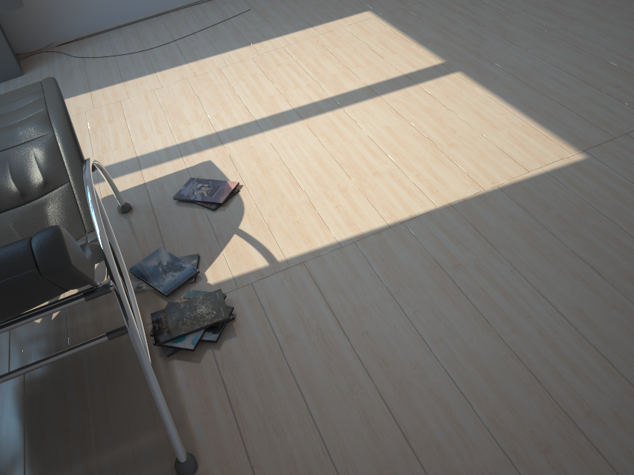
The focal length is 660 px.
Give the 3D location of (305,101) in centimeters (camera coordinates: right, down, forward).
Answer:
(-8, -86, 416)

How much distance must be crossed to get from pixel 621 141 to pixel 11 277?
2793 mm

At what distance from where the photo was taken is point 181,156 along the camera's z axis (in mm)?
3912

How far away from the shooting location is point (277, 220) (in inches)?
128

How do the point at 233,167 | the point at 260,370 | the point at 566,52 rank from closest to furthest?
the point at 260,370, the point at 233,167, the point at 566,52

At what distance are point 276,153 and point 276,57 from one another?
1.34 m

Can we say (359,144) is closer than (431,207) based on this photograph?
No

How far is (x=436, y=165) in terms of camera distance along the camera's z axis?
334 cm

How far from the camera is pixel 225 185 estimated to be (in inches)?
139

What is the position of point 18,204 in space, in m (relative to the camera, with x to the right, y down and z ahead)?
(-1.27, -0.14, 2.84)

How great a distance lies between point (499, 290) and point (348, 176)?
3.67 ft

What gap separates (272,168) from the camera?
3.62 metres

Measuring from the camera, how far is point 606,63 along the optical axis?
3.82 meters

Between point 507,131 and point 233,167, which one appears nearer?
point 507,131

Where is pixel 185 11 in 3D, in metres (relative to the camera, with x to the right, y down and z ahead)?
(-1.19, -2.05, 5.95)

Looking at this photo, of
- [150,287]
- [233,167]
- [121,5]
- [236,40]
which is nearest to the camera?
[150,287]

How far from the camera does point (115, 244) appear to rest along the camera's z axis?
101 inches

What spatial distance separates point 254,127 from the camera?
402 centimetres

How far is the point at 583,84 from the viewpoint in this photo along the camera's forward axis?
3682 millimetres

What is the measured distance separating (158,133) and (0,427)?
2.16 meters

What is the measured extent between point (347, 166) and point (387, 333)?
122cm

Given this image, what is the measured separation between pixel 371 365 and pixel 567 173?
1.42m

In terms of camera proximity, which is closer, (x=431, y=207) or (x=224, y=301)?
(x=224, y=301)
